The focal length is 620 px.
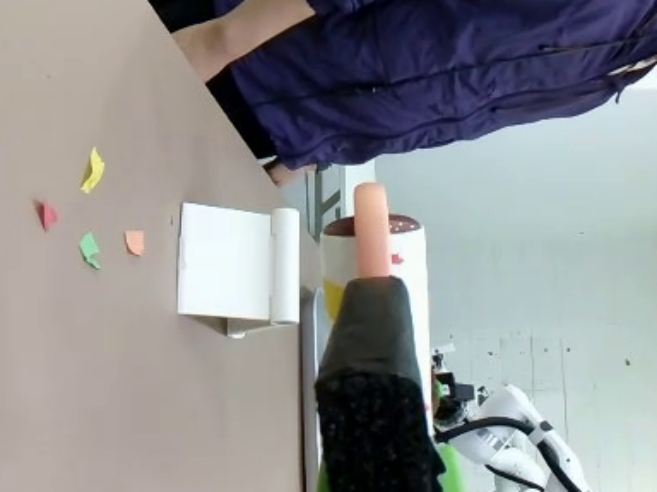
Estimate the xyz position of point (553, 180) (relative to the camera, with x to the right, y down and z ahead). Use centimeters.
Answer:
(143.6, -45.1, 379.3)

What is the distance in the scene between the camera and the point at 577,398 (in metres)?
4.021

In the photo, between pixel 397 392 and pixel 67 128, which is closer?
pixel 397 392

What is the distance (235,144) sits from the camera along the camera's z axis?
2.322 ft

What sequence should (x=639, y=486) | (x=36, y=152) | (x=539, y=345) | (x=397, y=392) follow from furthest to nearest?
(x=539, y=345), (x=639, y=486), (x=36, y=152), (x=397, y=392)

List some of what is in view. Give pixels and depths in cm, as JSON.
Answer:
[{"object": "scraps", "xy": [94, 171], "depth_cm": 41.0}]

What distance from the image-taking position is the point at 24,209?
333 millimetres

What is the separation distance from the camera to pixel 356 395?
97 millimetres

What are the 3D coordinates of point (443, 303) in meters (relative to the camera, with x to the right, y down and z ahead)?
(0.866, 0.422, 4.561)

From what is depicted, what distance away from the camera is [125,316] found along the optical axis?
439 millimetres

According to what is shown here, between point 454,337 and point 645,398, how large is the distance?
1482 millimetres

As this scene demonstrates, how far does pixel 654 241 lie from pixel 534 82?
13.061 ft

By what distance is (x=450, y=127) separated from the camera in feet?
3.035

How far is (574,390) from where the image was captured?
404.9 centimetres

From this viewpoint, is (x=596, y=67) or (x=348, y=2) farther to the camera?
(x=596, y=67)

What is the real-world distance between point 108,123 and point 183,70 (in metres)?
0.159

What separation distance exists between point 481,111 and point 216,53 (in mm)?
397

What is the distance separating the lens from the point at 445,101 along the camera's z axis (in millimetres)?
854
